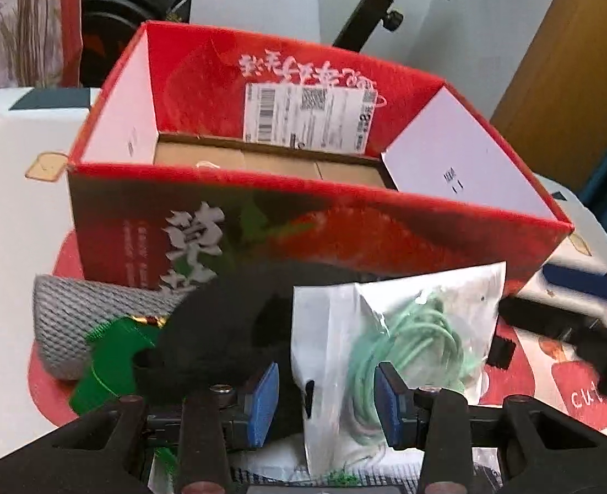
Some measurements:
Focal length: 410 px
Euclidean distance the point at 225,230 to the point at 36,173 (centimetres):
25.0
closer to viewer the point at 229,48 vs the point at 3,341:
point at 3,341
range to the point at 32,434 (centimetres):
17.4
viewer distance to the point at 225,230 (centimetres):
18.9
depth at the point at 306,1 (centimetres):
86.6
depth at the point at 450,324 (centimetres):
17.7
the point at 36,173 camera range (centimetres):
31.4
